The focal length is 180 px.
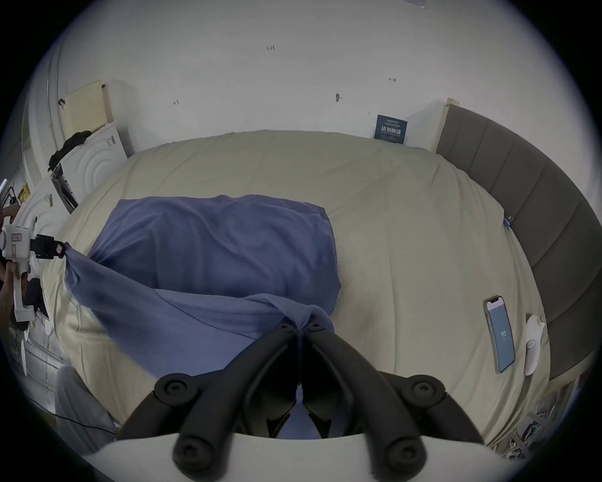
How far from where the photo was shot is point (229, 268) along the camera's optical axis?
0.23 metres

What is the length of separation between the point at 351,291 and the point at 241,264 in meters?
0.16

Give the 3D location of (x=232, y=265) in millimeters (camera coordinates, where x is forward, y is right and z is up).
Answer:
(237, -97, -33)

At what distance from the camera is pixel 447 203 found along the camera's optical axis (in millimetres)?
359

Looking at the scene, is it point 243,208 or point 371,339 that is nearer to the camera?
point 371,339

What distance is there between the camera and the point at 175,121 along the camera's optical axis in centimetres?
80.5

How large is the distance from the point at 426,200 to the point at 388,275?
0.27 metres

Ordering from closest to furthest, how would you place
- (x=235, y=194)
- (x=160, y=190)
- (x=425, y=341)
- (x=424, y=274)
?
(x=425, y=341)
(x=424, y=274)
(x=235, y=194)
(x=160, y=190)

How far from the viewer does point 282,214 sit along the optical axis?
277mm

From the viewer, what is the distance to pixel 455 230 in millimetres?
300

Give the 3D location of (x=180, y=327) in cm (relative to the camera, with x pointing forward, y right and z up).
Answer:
(16.7, -14.7, -10.5)

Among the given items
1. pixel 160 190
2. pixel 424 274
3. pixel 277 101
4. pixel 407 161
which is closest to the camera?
pixel 424 274

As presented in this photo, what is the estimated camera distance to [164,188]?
0.42 m

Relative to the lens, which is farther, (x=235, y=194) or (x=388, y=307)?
(x=235, y=194)

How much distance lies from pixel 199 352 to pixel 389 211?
1.306ft

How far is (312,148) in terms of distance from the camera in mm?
582

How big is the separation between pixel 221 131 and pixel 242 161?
0.62 m

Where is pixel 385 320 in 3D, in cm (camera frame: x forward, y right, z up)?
(20.3, 11.0, -10.4)

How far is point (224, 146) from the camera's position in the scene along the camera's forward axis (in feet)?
2.08

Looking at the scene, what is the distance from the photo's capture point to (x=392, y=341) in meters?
0.18

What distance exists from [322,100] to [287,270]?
91.5 centimetres

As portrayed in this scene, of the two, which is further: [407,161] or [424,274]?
[407,161]

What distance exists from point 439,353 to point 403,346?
0.212 feet
